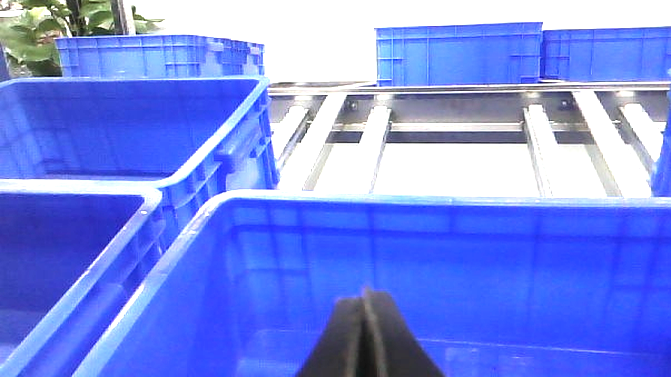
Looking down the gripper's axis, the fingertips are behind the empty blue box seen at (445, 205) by 32.5 cm.
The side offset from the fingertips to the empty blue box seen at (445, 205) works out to 7.2 cm to the right.
